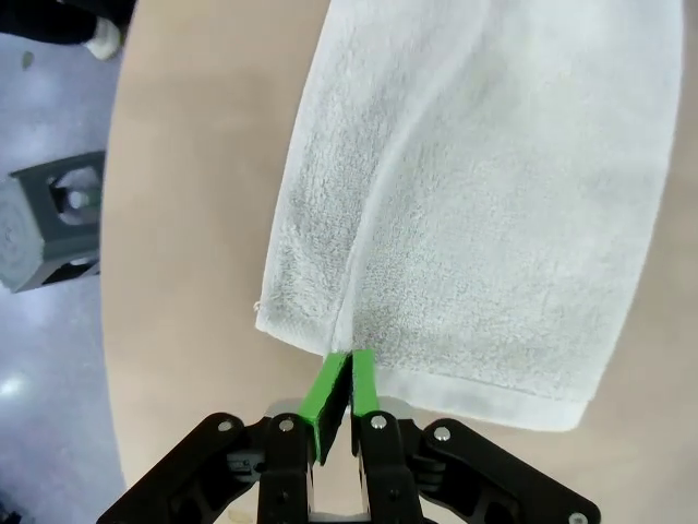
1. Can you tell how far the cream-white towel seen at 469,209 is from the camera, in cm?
That's 17.4cm.
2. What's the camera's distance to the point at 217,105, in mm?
About 175mm from the camera.
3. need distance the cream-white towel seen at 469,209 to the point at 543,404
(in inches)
I'd say 4.6in.
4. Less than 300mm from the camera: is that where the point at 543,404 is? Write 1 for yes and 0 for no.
1
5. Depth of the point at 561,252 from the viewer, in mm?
Approximately 174mm.
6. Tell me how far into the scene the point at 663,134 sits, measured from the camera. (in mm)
Its depth is about 154mm.
